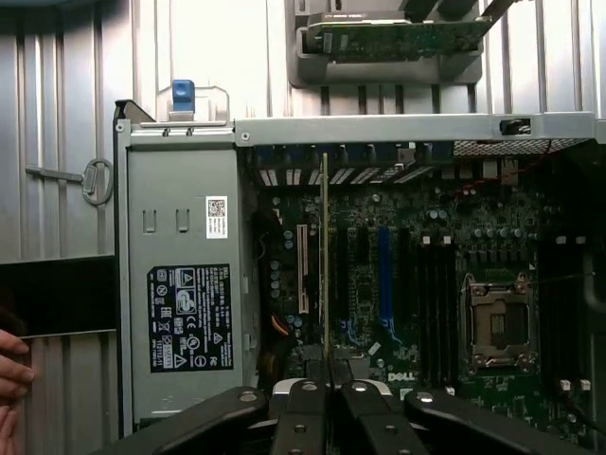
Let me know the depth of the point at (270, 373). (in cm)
30.1 centimetres

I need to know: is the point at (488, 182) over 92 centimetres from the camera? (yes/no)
no

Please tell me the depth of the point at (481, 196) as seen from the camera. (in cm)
37.9 centimetres

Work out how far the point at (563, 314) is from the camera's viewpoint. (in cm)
37.7 centimetres

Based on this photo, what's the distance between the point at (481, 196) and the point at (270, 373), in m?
0.269 metres

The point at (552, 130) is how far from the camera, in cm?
22.9 centimetres

